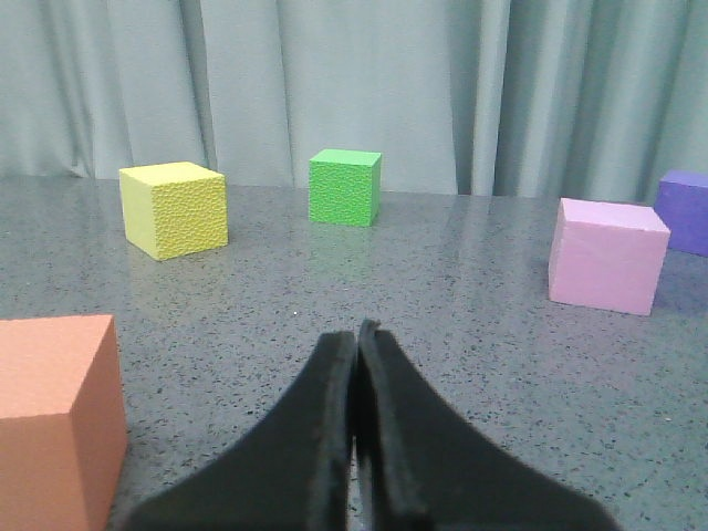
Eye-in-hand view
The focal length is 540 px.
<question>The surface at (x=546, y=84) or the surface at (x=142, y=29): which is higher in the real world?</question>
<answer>surface at (x=142, y=29)</answer>
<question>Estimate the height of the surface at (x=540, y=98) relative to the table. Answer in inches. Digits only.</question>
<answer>4.4</answer>
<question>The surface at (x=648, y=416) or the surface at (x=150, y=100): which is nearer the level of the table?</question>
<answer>surface at (x=648, y=416)</answer>
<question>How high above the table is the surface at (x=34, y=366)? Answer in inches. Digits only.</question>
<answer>2.4</answer>
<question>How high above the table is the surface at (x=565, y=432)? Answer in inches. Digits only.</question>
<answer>0.0</answer>
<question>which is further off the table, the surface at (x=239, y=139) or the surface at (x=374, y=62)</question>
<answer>surface at (x=374, y=62)</answer>
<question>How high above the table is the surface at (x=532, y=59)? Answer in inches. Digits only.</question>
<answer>6.0</answer>
